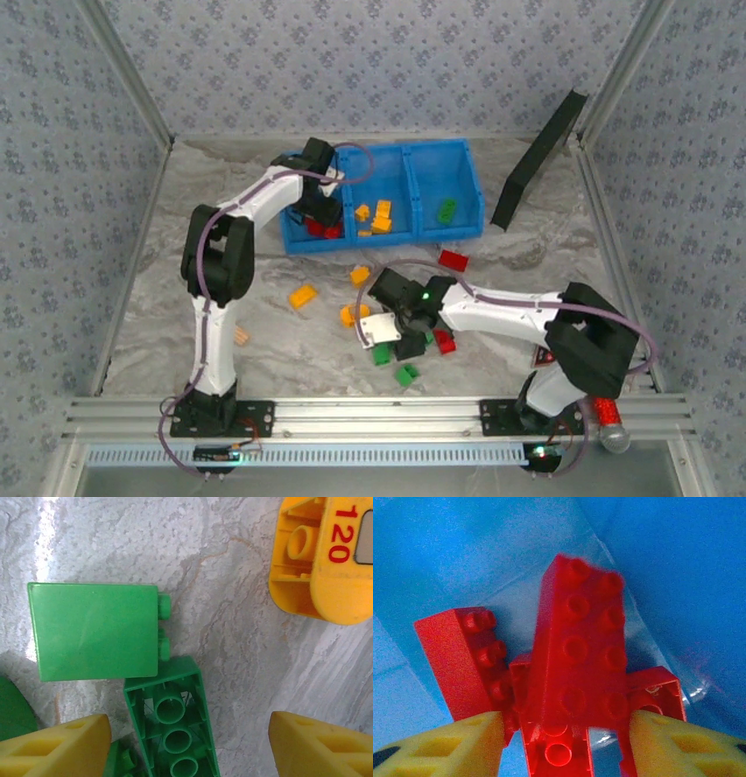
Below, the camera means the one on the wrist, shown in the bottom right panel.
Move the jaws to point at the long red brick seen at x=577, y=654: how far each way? right by 0.3 centimeters, up by 3.5 centimeters
